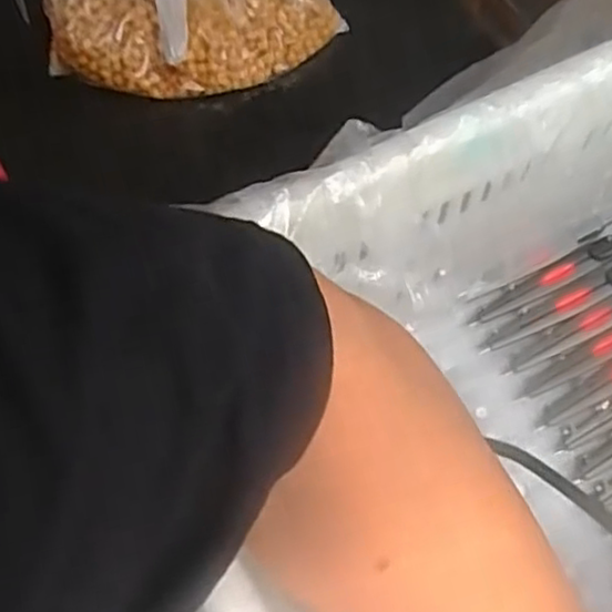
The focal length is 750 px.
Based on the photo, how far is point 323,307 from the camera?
0.611 feet

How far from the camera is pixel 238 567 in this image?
22.4 cm

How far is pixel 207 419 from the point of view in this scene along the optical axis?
165mm

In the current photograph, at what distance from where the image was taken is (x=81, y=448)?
0.483 feet

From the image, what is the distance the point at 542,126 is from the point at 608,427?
0.165 metres

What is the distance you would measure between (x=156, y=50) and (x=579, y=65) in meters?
0.348

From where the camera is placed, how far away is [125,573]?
0.164 metres

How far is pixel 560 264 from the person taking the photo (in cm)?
43.8

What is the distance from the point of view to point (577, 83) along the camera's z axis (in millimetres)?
318

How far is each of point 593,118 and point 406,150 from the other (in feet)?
0.373

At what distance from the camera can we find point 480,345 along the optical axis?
0.415 meters

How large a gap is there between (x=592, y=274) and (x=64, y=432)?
36.1 cm

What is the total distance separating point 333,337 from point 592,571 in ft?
0.828

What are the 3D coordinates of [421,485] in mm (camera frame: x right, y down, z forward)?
(30, 46, 193)

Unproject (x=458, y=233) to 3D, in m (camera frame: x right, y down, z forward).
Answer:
(0.077, -0.037, 0.369)

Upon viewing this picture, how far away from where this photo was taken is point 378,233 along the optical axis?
1.033 feet

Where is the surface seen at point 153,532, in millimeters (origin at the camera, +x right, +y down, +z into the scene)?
(-32, 47, 164)

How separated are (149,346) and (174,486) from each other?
3.2 cm
